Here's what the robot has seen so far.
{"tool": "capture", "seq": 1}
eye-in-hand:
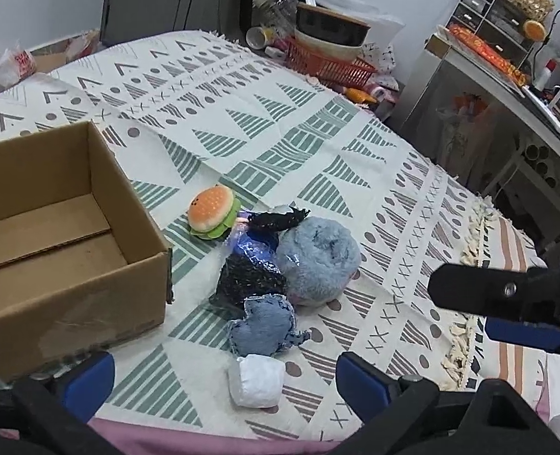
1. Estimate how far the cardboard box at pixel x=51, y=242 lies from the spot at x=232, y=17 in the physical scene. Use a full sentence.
In the real scene, the spot at x=232, y=17 and the cardboard box at pixel x=51, y=242 are separated by 0.748 m, point to point.
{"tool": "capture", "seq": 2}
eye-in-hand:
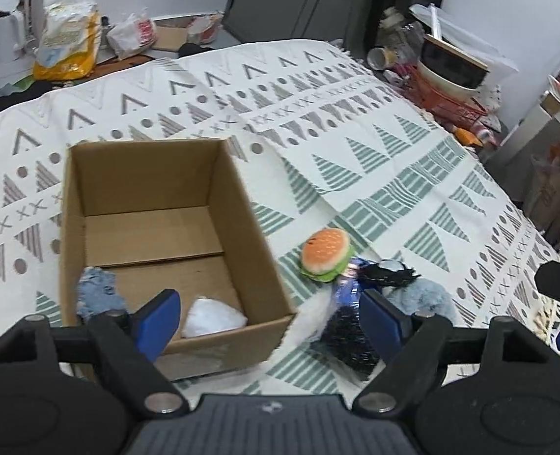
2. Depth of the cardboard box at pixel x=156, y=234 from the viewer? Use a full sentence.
The z-distance from the camera to the cardboard box at pixel x=156, y=234 is 0.358 m.
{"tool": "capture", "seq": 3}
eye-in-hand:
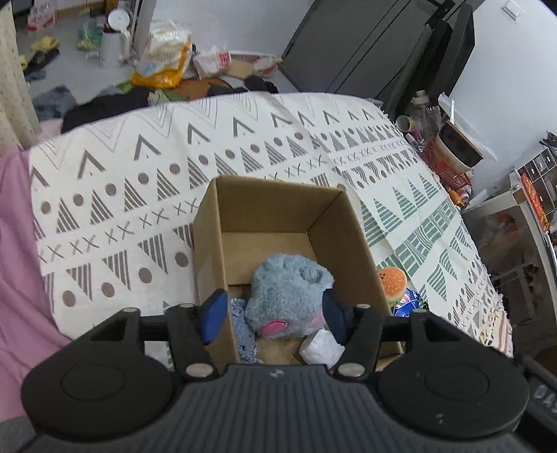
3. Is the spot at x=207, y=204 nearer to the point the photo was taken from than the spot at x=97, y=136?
yes
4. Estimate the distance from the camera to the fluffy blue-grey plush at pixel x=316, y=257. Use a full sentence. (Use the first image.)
The fluffy blue-grey plush at pixel x=316, y=257 lies at roughly 0.338 m from the camera.
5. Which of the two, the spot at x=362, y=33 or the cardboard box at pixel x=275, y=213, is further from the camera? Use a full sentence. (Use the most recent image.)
Depth comparison of the spot at x=362, y=33 and the cardboard box at pixel x=275, y=213: the farther is the spot at x=362, y=33.
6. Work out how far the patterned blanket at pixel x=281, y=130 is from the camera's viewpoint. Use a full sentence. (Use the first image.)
The scene depth at the patterned blanket at pixel x=281, y=130 is 0.579 m.
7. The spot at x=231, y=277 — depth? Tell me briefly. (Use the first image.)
The spot at x=231, y=277 is at a depth of 0.314 m.
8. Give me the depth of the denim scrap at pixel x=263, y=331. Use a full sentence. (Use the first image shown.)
The denim scrap at pixel x=263, y=331 is at a depth of 0.297 m.
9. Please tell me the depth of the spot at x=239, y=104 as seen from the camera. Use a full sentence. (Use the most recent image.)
The estimated depth of the spot at x=239, y=104 from the camera is 0.419 m.
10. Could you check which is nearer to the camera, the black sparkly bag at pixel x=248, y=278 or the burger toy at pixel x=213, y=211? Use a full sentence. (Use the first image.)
Comparing how far the black sparkly bag at pixel x=248, y=278 and the burger toy at pixel x=213, y=211 are from the camera, the nearer is the black sparkly bag.
